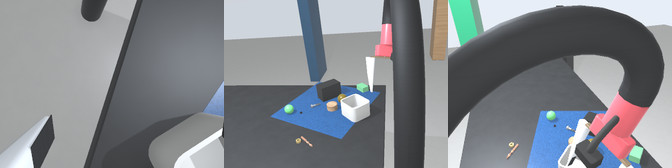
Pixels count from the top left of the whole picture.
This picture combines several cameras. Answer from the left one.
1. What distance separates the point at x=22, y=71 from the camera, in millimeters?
925 millimeters.
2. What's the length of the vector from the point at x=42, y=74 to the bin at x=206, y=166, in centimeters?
80.0 centimeters.
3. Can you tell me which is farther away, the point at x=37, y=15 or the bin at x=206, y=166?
The point at x=37, y=15.
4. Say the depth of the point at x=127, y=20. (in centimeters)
100.9 centimeters.
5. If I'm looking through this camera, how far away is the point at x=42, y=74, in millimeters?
939 millimeters.
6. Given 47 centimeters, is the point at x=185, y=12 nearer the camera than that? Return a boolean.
True
